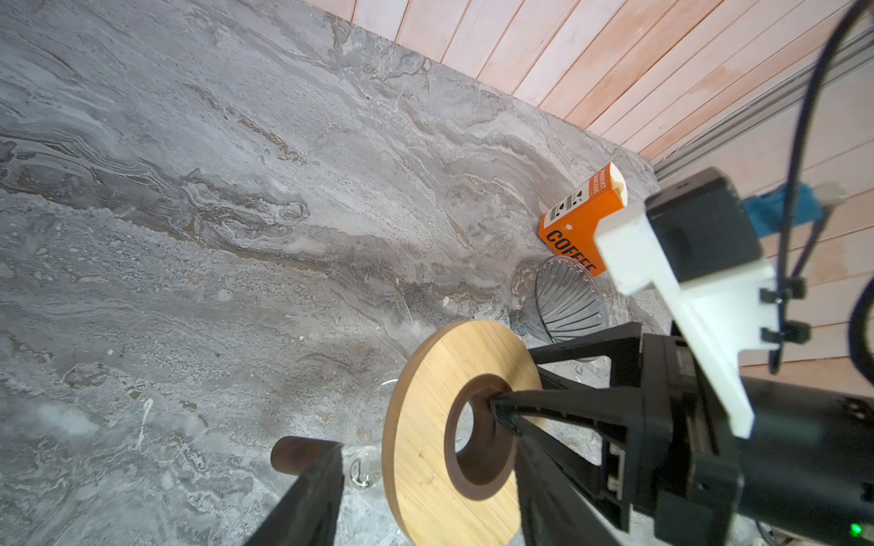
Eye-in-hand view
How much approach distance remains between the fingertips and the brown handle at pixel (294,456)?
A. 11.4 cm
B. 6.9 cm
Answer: B
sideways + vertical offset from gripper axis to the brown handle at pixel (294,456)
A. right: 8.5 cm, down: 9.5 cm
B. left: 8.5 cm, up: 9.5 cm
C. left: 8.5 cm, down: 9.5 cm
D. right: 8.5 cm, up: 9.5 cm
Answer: C
